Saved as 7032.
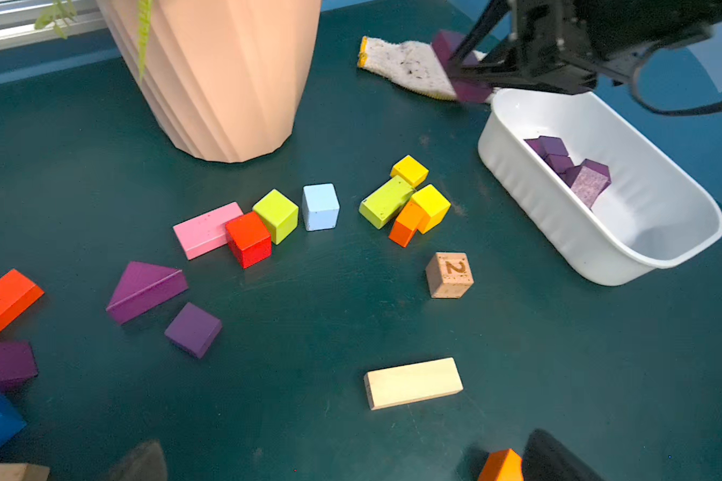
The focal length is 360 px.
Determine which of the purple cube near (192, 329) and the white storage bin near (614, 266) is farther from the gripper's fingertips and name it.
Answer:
the white storage bin
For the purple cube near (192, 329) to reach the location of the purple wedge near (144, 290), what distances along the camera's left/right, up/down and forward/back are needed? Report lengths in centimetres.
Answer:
left by 4 cm, up by 3 cm and back by 0 cm
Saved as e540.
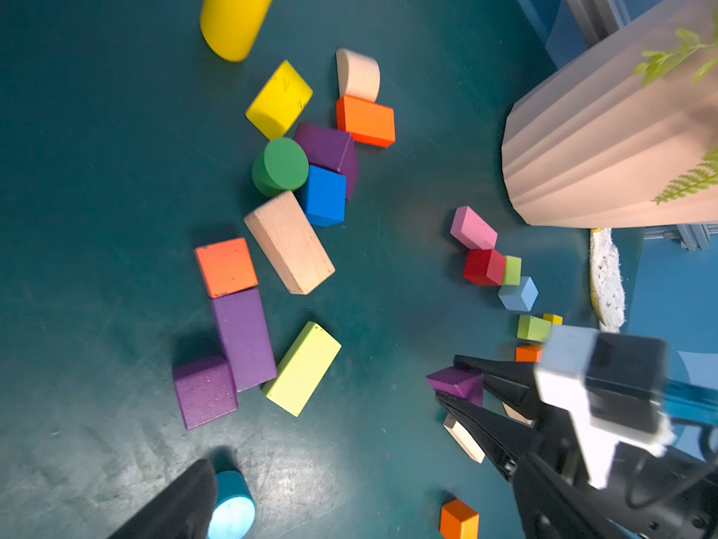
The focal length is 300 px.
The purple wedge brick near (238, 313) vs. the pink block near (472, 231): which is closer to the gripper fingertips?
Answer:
the purple wedge brick
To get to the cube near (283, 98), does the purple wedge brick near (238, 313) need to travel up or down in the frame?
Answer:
up
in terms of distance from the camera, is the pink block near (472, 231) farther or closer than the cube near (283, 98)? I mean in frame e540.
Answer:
farther
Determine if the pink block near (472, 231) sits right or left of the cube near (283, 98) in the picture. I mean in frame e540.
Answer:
right
